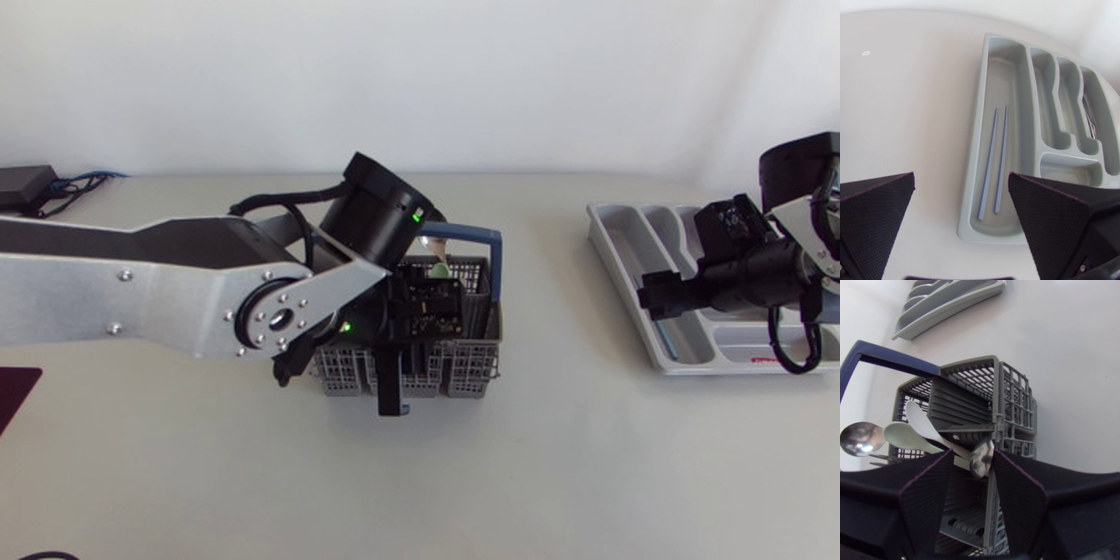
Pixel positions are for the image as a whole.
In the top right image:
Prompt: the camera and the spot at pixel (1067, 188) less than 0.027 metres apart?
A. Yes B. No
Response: B

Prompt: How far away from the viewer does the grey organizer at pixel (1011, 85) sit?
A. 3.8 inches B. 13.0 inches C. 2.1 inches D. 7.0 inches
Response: B

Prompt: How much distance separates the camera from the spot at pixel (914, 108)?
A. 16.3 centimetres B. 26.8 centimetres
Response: B

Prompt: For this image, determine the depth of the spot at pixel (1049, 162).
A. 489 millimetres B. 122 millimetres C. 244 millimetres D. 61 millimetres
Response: C

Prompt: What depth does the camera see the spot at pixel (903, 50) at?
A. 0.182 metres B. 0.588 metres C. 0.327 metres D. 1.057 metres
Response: C

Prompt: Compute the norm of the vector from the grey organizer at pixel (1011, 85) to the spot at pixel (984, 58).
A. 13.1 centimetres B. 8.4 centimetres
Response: B

